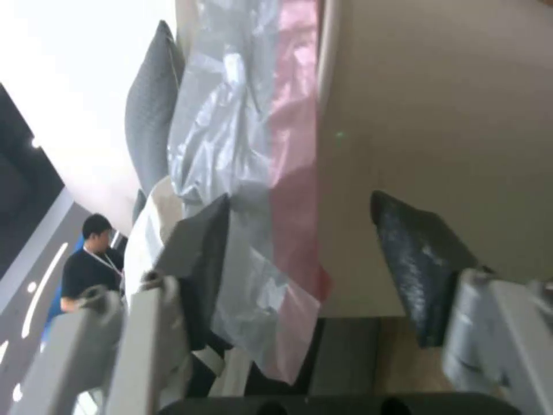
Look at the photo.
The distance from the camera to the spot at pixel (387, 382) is 609 millimeters.
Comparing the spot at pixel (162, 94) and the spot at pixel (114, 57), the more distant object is the spot at pixel (114, 57).
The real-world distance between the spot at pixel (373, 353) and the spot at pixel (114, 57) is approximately 1244 millimeters.
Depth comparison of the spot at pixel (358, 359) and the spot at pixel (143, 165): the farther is the spot at pixel (143, 165).
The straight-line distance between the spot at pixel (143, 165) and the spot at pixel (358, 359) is 658 millimeters.
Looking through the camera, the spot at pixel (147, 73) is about 729 millimeters away.
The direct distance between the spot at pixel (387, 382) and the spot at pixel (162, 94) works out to 750 millimeters.
